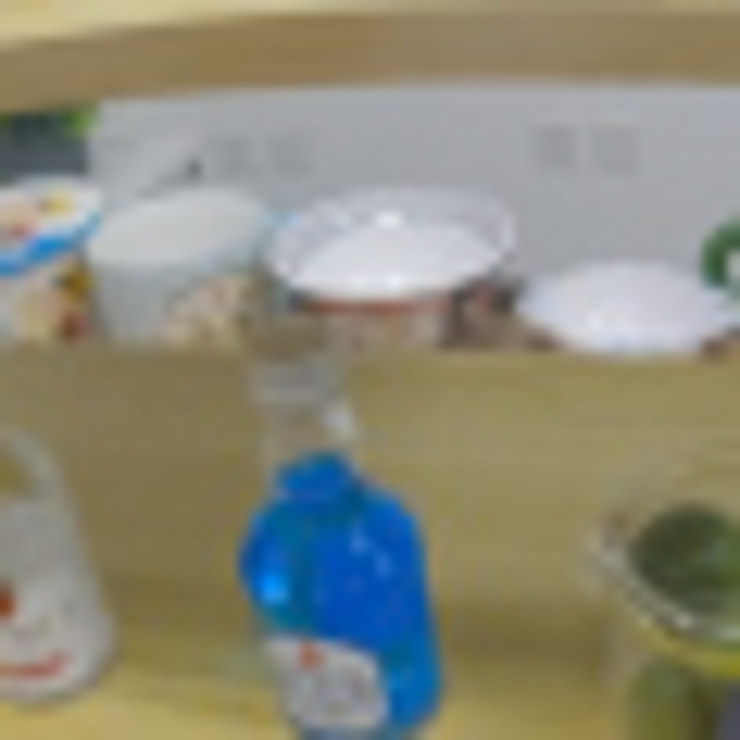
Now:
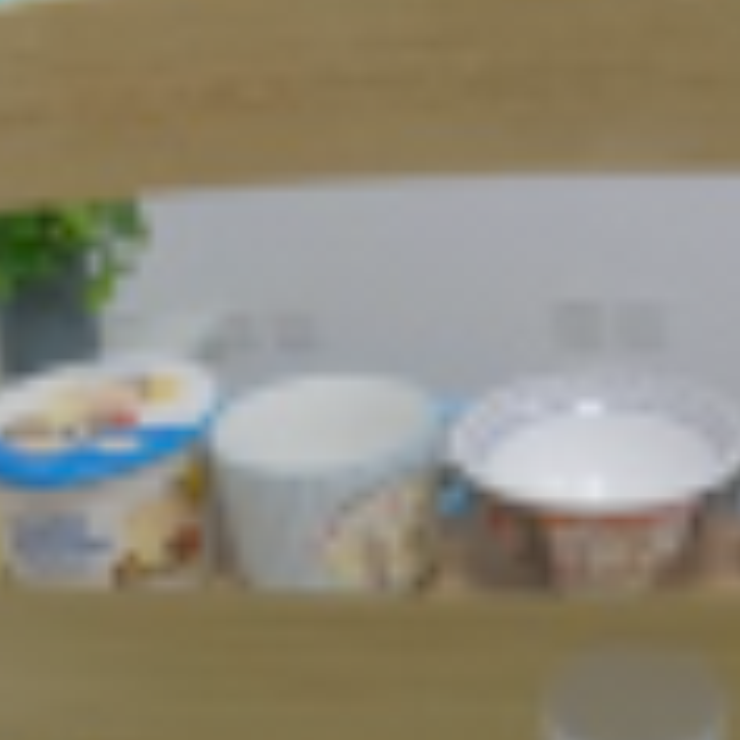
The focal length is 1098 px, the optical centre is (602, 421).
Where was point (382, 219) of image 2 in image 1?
hidden
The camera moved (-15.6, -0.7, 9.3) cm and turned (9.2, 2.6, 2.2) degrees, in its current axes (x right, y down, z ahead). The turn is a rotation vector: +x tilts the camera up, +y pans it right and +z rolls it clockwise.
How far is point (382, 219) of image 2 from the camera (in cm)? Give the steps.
Same point in image 1: hidden, so can't triangulate
Estimated depth ≈ 192.4 cm
